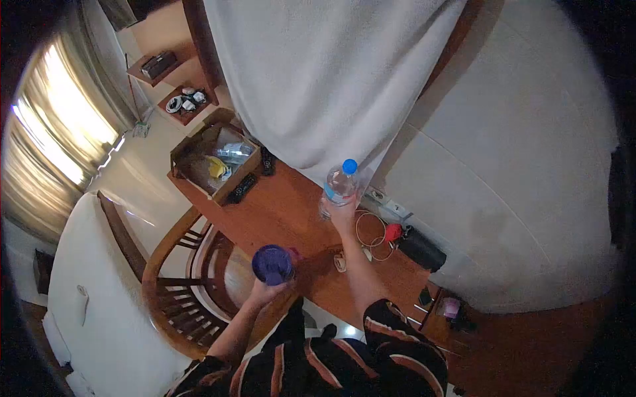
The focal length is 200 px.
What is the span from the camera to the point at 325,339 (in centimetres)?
115.2

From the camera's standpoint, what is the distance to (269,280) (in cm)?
35.5

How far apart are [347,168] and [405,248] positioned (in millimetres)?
425

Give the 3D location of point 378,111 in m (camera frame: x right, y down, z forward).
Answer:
(0.120, -0.160, 0.339)

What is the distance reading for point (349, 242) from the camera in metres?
0.543

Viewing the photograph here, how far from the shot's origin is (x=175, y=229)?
0.653m

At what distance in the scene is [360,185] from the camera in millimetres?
576

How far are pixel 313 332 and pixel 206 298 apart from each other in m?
0.738

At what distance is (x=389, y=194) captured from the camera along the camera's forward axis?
2.065 feet

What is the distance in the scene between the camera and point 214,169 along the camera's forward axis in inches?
29.49

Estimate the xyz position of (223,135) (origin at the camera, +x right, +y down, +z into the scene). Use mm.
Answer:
(-370, -255, 746)

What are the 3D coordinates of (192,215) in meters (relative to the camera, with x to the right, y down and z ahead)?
(-0.513, 0.075, 0.748)

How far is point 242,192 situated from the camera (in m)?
0.752

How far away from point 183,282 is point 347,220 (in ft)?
2.669

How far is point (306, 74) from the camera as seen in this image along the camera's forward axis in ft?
1.169

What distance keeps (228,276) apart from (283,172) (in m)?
0.627
